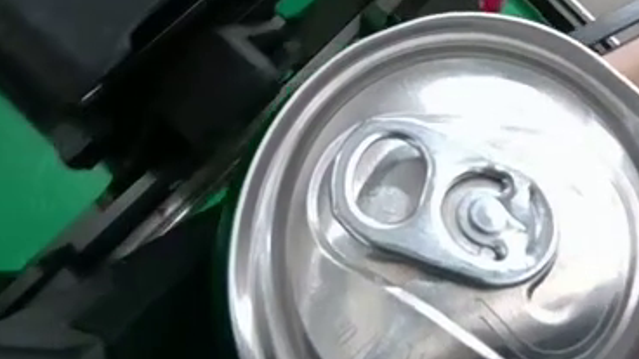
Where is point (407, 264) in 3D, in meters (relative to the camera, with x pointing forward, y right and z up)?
(0.069, 0.011, -0.010)

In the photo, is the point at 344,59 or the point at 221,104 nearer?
the point at 344,59

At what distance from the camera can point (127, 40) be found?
0.07 metres

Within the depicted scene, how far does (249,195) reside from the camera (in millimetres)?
74

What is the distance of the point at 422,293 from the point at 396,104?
2.5 cm

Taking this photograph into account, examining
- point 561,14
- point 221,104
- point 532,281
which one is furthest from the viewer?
point 561,14

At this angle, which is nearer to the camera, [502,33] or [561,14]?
[502,33]

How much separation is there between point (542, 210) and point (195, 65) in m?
0.07

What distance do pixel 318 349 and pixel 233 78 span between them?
0.194 ft

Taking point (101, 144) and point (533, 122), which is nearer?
point (533, 122)

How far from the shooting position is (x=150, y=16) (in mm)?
73

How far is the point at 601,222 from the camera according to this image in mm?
70

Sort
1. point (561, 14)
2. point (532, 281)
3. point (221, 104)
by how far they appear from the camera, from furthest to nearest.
point (561, 14) → point (221, 104) → point (532, 281)

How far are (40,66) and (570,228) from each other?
6.8 cm

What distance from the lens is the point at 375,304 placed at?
6.9cm

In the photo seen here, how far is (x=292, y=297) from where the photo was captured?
0.234 feet

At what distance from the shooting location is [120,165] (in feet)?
0.40

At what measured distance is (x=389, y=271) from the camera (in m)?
0.07

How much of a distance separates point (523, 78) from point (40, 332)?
6.7 centimetres

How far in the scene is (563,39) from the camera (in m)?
0.07

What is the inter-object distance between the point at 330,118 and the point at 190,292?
1.51 inches

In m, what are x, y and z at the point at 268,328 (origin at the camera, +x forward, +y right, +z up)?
(0.071, -0.006, -0.018)

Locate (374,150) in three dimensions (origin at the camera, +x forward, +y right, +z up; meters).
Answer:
(0.073, 0.007, 0.004)
